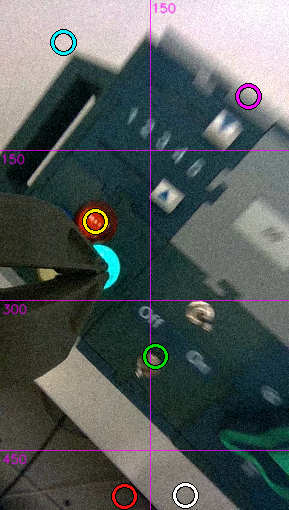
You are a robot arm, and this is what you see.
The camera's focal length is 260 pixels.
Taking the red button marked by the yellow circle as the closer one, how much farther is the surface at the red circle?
24 centimetres

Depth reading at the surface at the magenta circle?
17 centimetres

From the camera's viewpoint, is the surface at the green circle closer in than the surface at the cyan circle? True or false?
true

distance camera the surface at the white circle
28 centimetres

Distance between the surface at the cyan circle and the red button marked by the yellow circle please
24 centimetres

